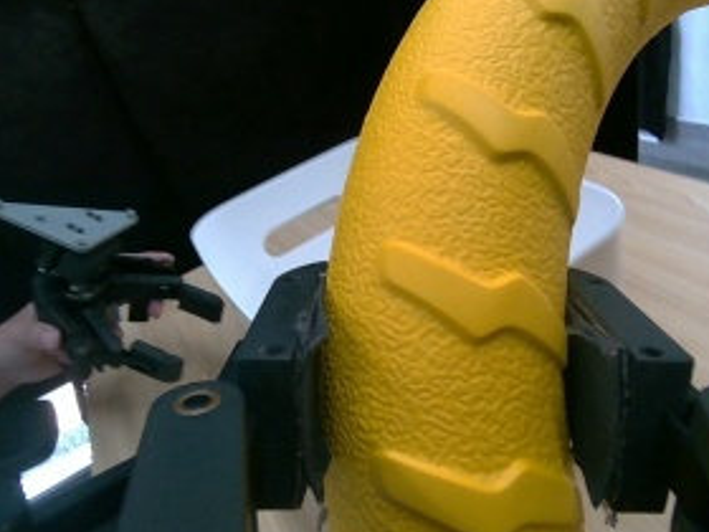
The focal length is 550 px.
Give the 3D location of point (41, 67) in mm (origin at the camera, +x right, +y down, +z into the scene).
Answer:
(-648, -413, 1193)

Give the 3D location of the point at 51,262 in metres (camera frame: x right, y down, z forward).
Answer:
(-0.219, -0.002, 0.414)

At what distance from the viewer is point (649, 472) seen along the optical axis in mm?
70

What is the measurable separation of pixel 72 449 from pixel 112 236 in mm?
211

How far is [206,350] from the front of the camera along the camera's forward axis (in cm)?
55.2

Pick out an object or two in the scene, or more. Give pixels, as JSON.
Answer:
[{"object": "bin", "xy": [274, 224]}, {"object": "ring", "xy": [464, 201]}]

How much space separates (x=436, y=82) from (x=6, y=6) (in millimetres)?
1347

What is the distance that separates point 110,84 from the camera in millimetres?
1264

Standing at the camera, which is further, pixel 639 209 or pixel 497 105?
pixel 639 209

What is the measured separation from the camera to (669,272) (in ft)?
1.40

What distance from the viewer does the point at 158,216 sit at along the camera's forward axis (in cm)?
141.4

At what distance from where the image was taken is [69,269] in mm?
414

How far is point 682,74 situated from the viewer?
1.65 metres

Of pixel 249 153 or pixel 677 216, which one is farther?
pixel 249 153

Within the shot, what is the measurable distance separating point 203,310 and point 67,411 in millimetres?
184

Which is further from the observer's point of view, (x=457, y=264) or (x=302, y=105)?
(x=302, y=105)

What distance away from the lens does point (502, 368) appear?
0.07 m

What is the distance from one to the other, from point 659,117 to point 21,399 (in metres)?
1.92
